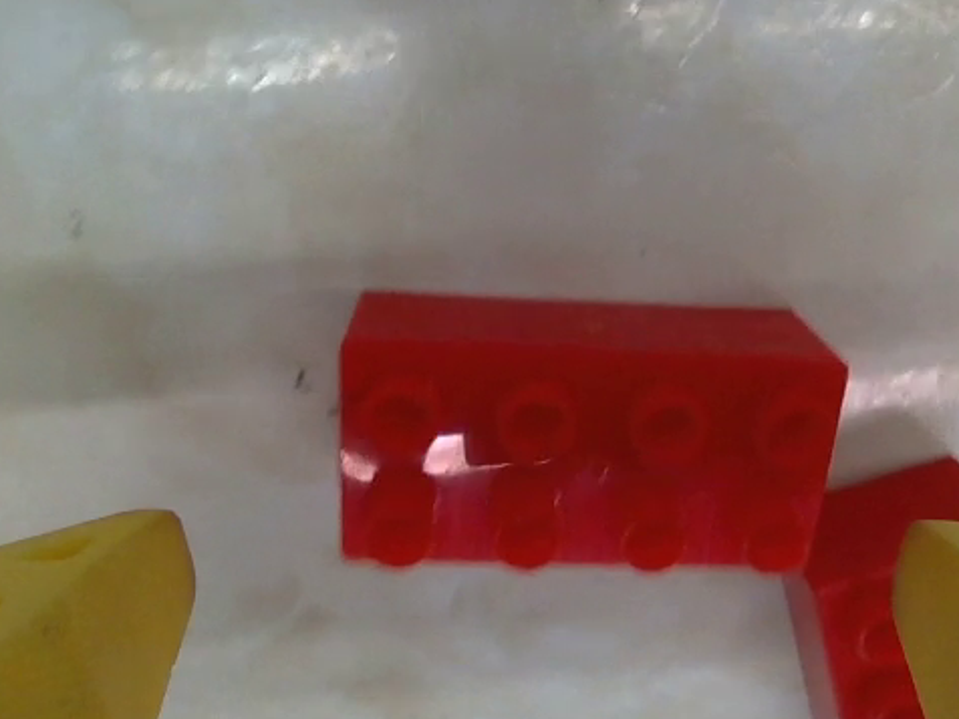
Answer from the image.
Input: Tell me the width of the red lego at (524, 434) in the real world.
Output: 0.035 m.
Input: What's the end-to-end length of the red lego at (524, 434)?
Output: 0.061 m.
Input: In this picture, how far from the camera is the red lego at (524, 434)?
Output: 0.097 m.
